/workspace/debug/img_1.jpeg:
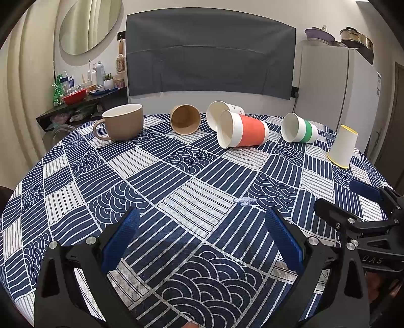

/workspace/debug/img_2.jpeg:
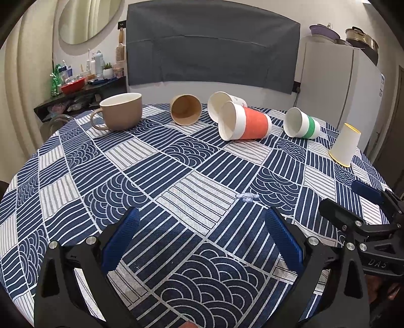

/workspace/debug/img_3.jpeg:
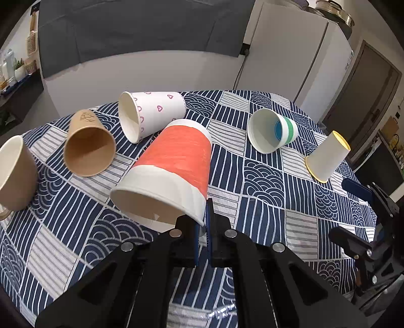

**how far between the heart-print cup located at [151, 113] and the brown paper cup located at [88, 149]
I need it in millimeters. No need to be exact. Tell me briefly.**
Roughly 107 mm.

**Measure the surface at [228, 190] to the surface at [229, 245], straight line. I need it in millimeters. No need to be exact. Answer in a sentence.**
My estimate is 126 mm.

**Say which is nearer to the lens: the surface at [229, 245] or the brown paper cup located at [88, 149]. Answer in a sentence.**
The surface at [229, 245] is nearer the lens.

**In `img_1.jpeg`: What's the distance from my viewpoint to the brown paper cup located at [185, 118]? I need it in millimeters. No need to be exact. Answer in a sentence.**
It's about 365 mm away.

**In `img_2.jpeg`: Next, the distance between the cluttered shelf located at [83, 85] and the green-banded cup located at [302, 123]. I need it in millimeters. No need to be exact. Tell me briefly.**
About 1046 mm.

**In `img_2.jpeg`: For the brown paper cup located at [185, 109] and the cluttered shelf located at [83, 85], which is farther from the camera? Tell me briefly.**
the cluttered shelf

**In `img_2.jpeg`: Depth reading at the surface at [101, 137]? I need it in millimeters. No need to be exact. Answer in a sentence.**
Its depth is about 283 mm.

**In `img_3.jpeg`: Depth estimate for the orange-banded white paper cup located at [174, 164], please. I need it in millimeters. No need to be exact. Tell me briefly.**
Estimated at 98 mm.

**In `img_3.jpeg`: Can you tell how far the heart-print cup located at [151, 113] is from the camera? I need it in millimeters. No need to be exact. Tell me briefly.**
Roughly 182 mm.

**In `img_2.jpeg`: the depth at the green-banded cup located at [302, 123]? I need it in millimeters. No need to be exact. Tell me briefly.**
288 mm from the camera.

